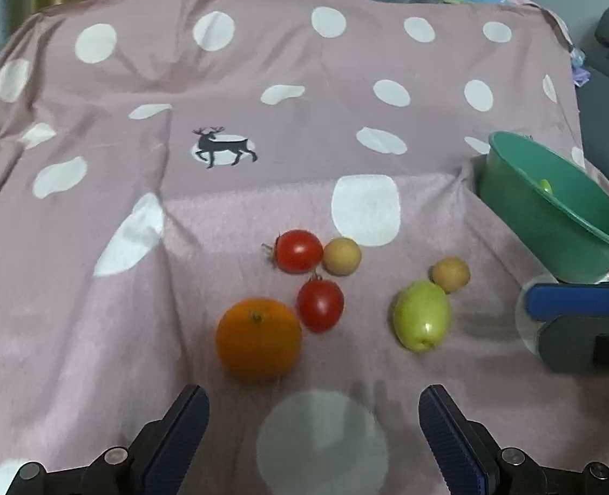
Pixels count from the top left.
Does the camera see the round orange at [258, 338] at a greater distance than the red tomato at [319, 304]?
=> no
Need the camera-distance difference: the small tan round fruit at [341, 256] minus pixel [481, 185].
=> -91 mm
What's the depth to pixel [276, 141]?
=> 367 mm
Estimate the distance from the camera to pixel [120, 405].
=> 123 mm
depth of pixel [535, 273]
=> 219 mm
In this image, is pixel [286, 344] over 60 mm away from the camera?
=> yes
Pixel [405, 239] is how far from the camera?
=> 269 mm
